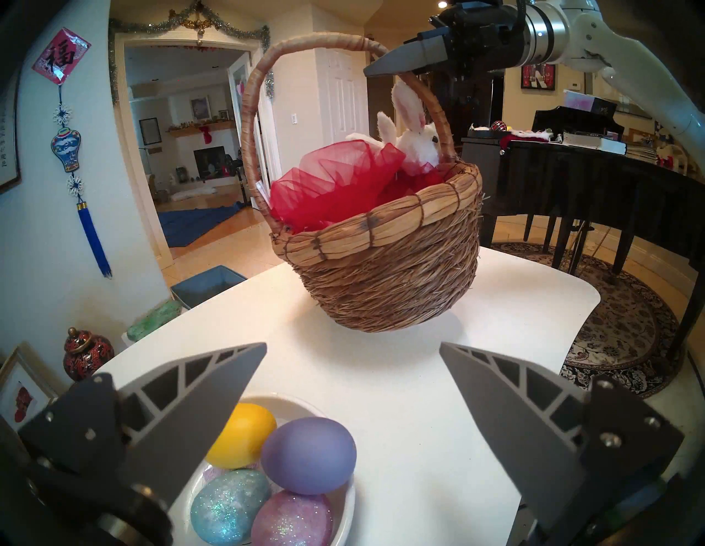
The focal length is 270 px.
farther of the black piano at (572, 179) and the white plush bunny at (414, 140): black piano
farthest of pixel (329, 406) and the white bowl at (343, 511): pixel (329, 406)
estimated depth of pixel (475, 94) (metres): 3.8
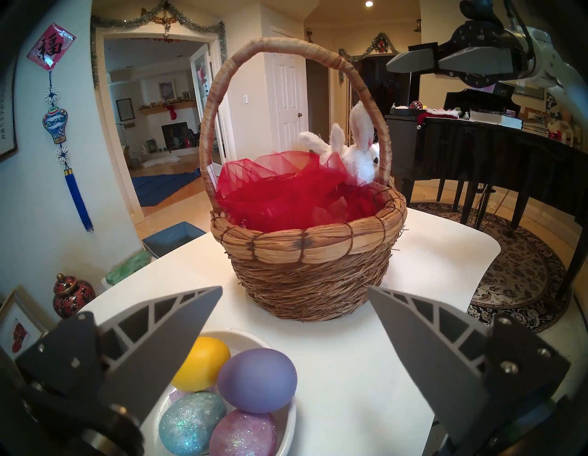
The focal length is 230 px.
farther of the bunny at (360, 155) and the bowl at (288, 423): bunny
farthest of pixel (513, 287) and pixel (415, 389): pixel (513, 287)
estimated depth of pixel (241, 304) (metres): 0.3
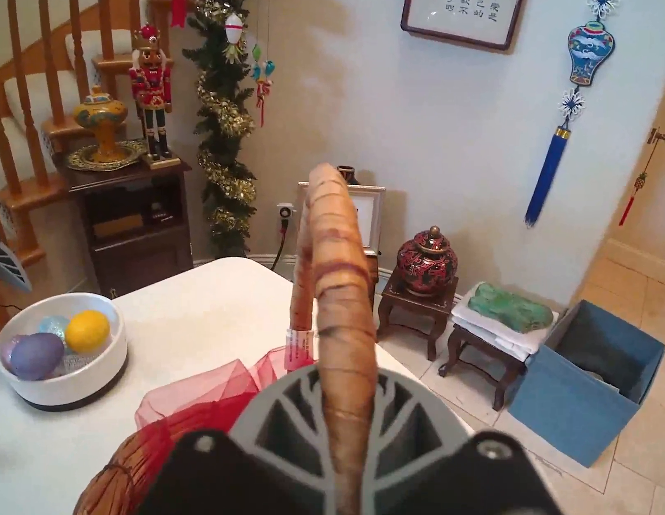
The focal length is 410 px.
farther of pixel (288, 106) and pixel (2, 157): pixel (288, 106)
farthest of pixel (186, 227) and pixel (391, 212): pixel (391, 212)
estimated depth of pixel (409, 340) (metres): 1.6
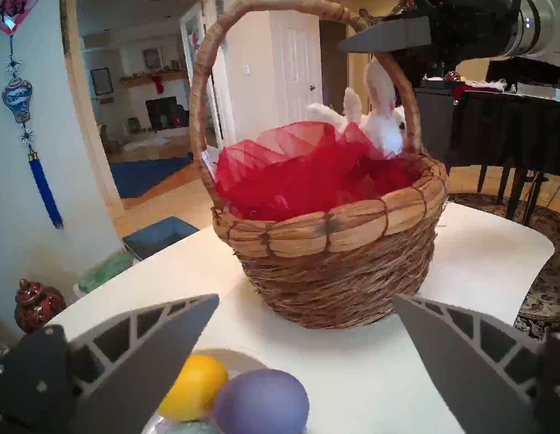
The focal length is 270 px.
farther of pixel (494, 158) and the small white bunny at (379, 122): pixel (494, 158)
farthest of pixel (418, 388) and pixel (482, 249): pixel (482, 249)
estimated depth of pixel (187, 186) (metres): 3.1
